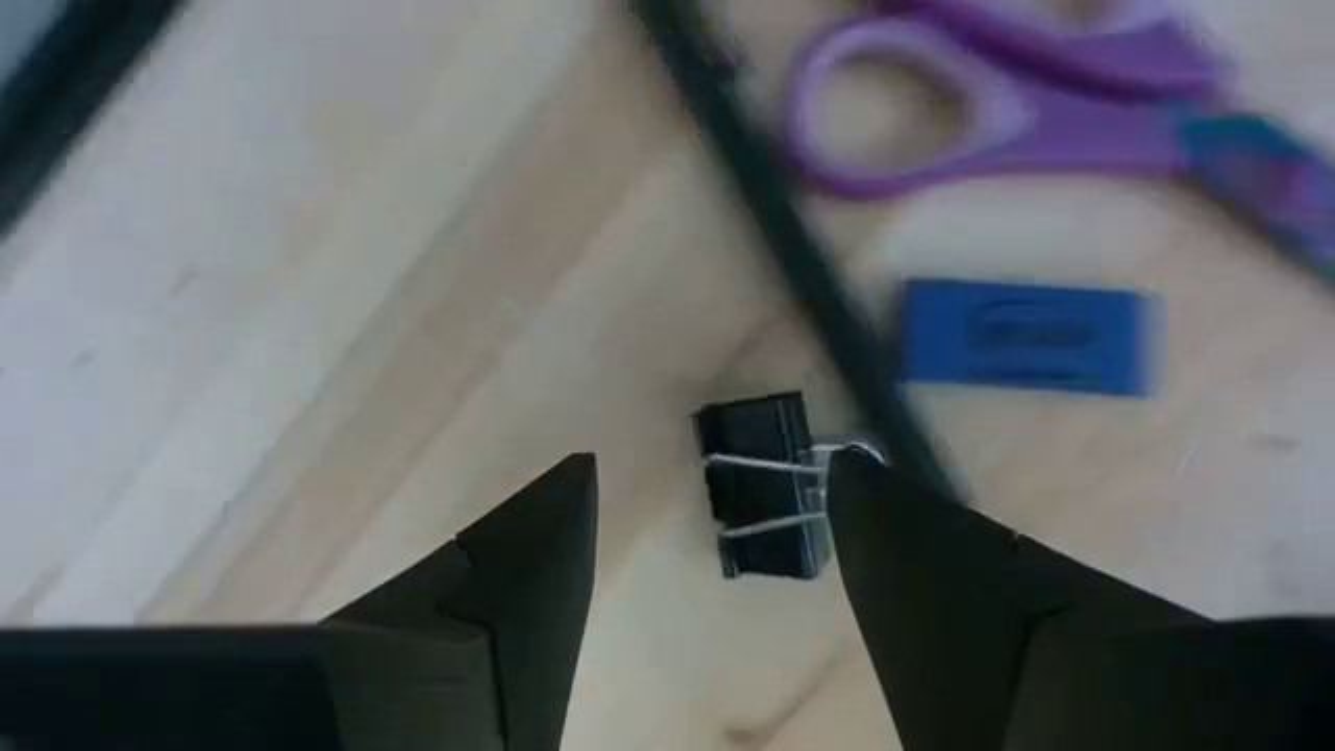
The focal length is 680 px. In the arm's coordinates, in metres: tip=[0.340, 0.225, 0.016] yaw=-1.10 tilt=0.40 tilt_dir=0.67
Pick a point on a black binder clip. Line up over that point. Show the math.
Black binder clip: at (758, 485)
Where the gripper would land: (730, 479)
Offset right in the picture ≈ 0.005 m
Offset up in the picture ≈ 0.000 m
Picture right, in the arm's axes = (cos(yaw), sin(yaw)) = (cos(-1.10), sin(-1.10)) = (0.454, -0.891)
Picture up, in the arm's axes = (-sin(yaw), cos(yaw)) = (0.891, 0.454)
Move = offset right · picture right + offset up · picture up = 0.005 · (0.454, -0.891) + 0.000 · (0.891, 0.454) = (0.002, -0.004) m
New position = tip + move = (0.340, 0.225) + (0.002, -0.004) = (0.342, 0.221) m
Distance to move = √(0.002² + (-0.004)²) = 0.004 m
Lined up before moving (within 0.02 m)? 0.004 < 0.02, so yes
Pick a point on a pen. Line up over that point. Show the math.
Pen: at (781, 249)
Where the gripper would land: (730, 479)
Offset right in the picture ≈ 0.010 m
Offset up in the picture ≈ 0.043 m
Picture right, in the arm's axes = (cos(yaw), sin(yaw)) = (cos(-1.10), sin(-1.10)) = (0.454, -0.891)
Picture up, in the arm's axes = (-sin(yaw), cos(yaw)) = (0.891, 0.454)
Move = offset right · picture right + offset up · picture up = 0.010 · (0.454, -0.891) + 0.043 · (0.891, 0.454) = (0.043, 0.011) m
New position = tip + move = (0.340, 0.225) + (0.043, 0.011) = (0.383, 0.236) m
Distance to move = √(0.043² + 0.011²) = 0.044 m
Lined up before moving (within 0.02 m)? 0.044 ≥ 0.02, so no
